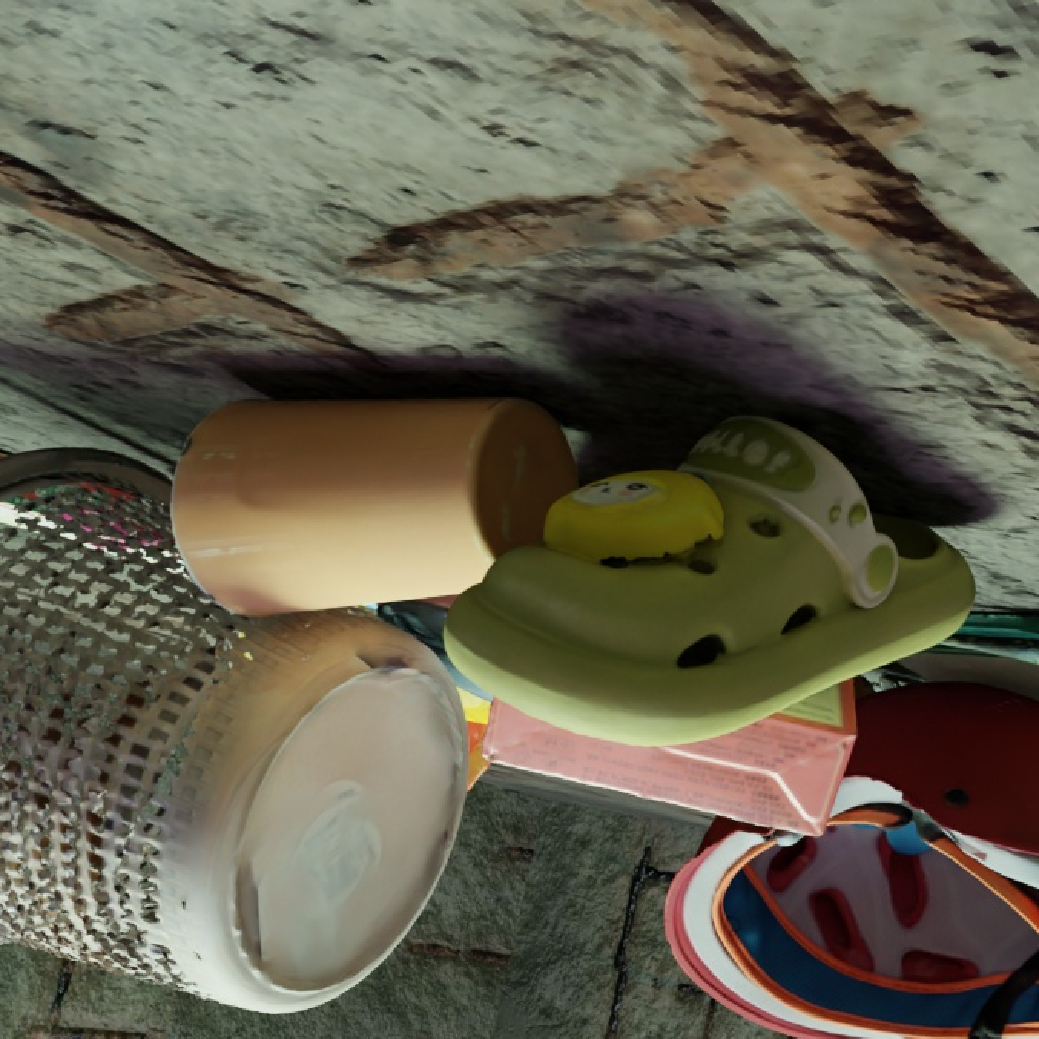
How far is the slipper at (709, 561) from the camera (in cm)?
41.9
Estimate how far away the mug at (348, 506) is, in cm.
47.0
